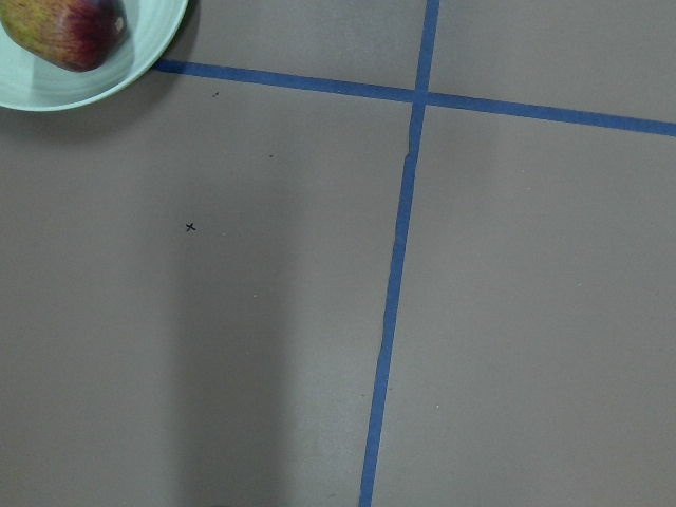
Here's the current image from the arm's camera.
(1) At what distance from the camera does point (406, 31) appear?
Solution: 0.382 metres.
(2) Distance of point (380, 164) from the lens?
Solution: 0.384 metres.
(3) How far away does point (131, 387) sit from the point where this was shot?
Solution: 0.391 metres.
